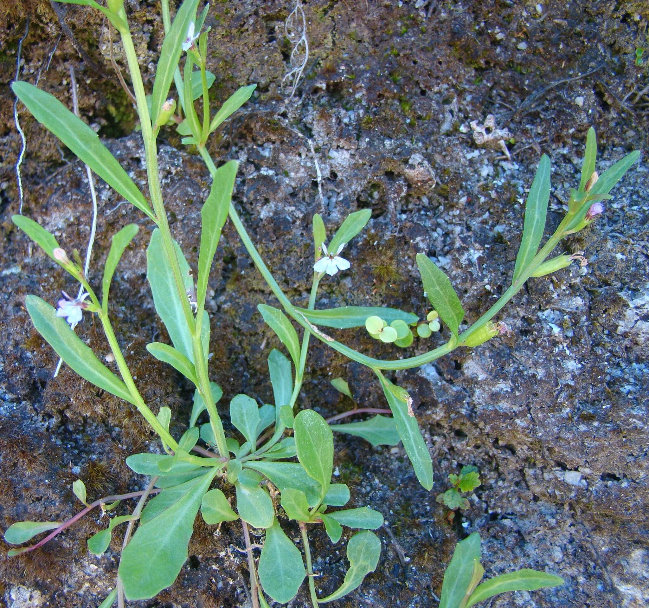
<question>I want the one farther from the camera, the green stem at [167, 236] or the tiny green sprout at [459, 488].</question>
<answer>From the camera's viewpoint, the farther of the green stem at [167, 236] and the tiny green sprout at [459, 488] is the tiny green sprout.</answer>
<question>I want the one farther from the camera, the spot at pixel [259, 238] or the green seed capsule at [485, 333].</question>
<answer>From the camera's viewpoint, the farther of the spot at pixel [259, 238] and the green seed capsule at [485, 333] is the spot at pixel [259, 238].</answer>
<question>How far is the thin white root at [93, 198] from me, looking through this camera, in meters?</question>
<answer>From where the picture was taken, the thin white root at [93, 198] is about 0.204 meters away.</answer>
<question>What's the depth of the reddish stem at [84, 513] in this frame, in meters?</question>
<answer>Seen from the camera, the reddish stem at [84, 513] lies at a depth of 0.179 meters.</answer>
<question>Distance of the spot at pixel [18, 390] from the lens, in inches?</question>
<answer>The distance from the camera to the spot at pixel [18, 390] is 7.6 inches.</answer>
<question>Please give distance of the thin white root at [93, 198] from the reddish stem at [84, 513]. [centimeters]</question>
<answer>Going straight from the thin white root at [93, 198] to the reddish stem at [84, 513] covers 8.8 centimeters.</answer>
